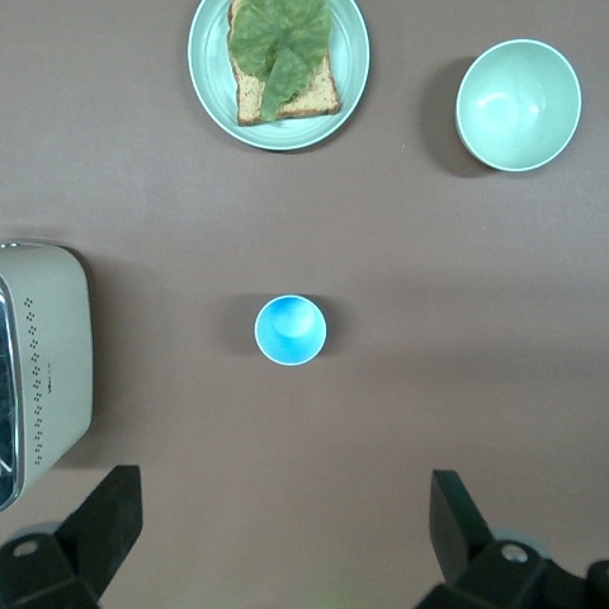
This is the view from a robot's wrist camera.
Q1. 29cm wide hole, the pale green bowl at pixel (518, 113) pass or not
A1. yes

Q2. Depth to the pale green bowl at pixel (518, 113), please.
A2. 565mm

